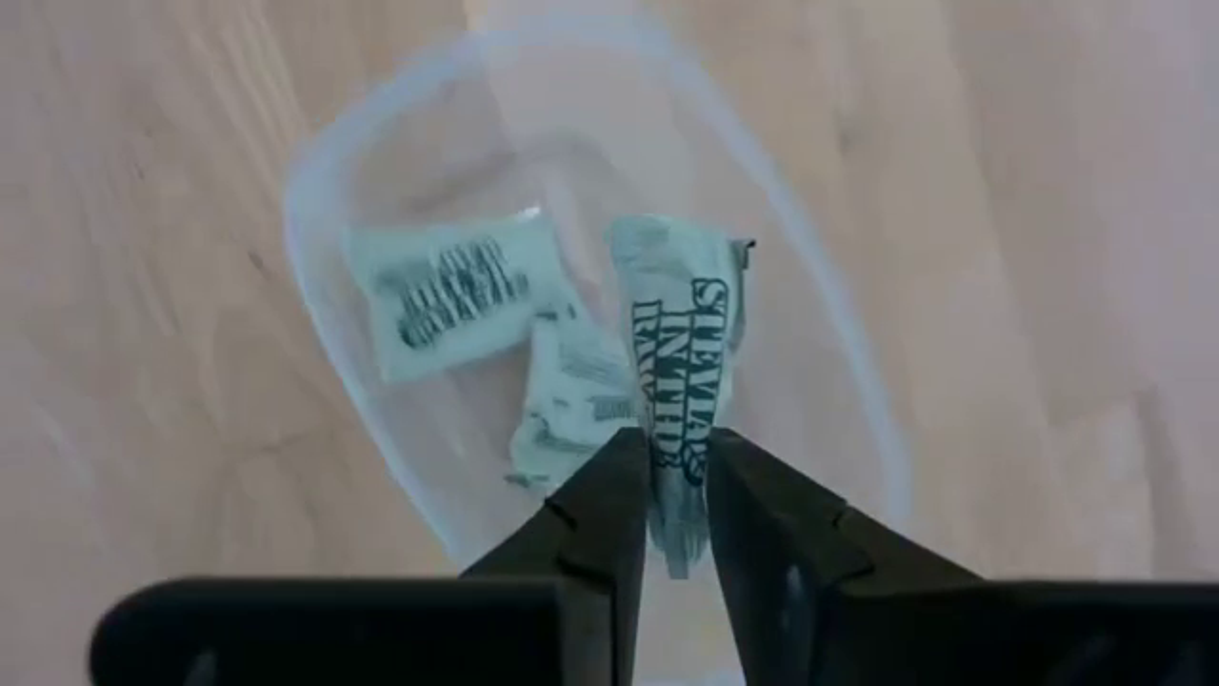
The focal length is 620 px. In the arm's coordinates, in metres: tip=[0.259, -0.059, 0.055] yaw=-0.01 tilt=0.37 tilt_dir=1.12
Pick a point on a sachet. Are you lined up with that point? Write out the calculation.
Sachet: at (671, 467)
Spot straight below the gripper: (672, 450)
Error right in the picture: about -0.002 m
Error up in the picture: about -0.001 m
Picture right, in the arm's axes = (cos(yaw), sin(yaw)) = (cos(-0.01), sin(-0.01)) = (1.000, -0.010)
Picture up, in the arm's axes = (-sin(yaw), cos(yaw)) = (0.010, 1.000)
Move = error right * picture right + error up * picture up = -0.002 * (1.000, -0.010) + (-0.001) * (0.010, 1.000) = (-0.002, -0.001) m
Goal = tip + move = (0.259, -0.059) + (-0.002, -0.001) = (0.257, -0.060) m
Length of the move = sqrt((-0.002)^2 + (-0.001)^2) = 0.002 m
Lined up (within 0.02 m)? 0.002 < 0.02, so yes
